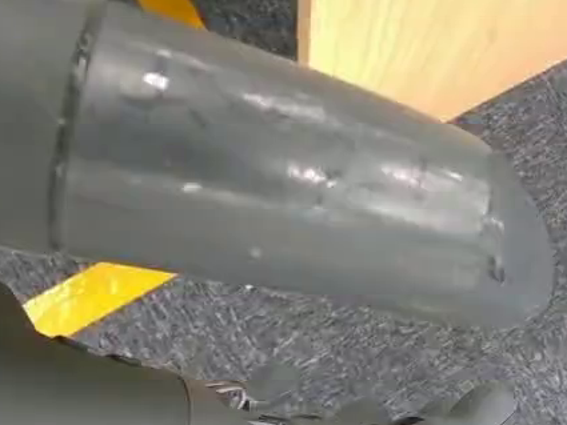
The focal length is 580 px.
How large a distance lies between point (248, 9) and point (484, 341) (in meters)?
0.51

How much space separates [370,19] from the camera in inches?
12.93

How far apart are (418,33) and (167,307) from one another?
43.9cm

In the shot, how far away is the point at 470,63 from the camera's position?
1.716 ft

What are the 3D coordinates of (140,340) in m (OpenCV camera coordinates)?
(-0.162, 0.149, 0.684)

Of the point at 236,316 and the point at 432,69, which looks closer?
the point at 432,69

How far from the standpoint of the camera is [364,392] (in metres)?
0.67

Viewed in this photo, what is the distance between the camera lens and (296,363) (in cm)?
67.9

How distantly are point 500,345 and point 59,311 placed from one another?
52.5cm

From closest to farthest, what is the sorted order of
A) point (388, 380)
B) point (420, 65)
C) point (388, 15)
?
point (388, 15), point (420, 65), point (388, 380)

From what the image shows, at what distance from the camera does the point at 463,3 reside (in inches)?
14.78

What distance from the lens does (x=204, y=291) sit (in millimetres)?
692

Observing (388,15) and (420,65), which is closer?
(388,15)

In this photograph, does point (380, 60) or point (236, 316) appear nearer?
point (380, 60)

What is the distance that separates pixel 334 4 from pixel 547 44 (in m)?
0.43

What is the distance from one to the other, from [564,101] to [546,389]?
0.38 m

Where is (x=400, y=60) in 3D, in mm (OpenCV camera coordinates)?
(86, -111, 421)

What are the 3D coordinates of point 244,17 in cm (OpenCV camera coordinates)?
(-4.4, -24.0, 74.8)

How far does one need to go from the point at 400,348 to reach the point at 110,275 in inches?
13.87

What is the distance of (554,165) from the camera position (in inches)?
28.23

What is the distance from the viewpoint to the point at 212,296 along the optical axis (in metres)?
0.69

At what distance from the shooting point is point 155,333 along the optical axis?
686mm

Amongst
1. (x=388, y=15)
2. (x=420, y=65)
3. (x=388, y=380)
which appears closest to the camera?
(x=388, y=15)
